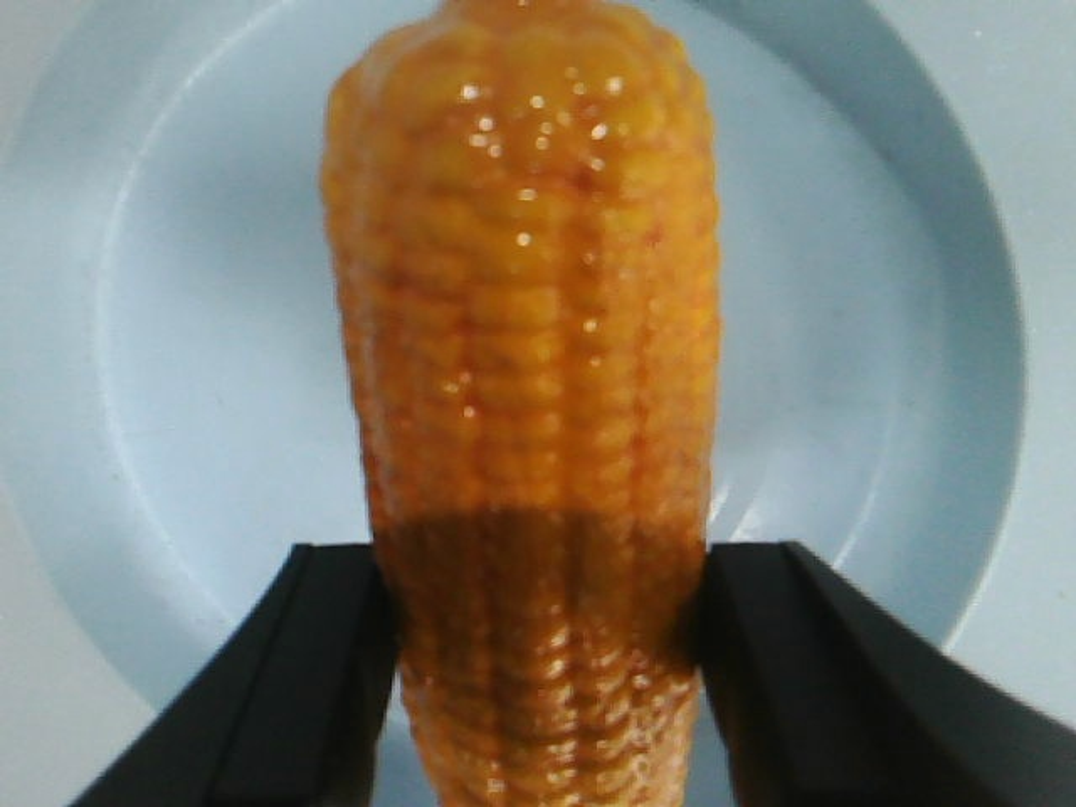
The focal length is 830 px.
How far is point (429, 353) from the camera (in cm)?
8.6
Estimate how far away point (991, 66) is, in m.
0.132
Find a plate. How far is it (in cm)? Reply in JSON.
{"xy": [875, 337], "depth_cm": 14.6}
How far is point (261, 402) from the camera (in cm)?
16.4
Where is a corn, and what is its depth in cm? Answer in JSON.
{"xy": [513, 337], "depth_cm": 8.4}
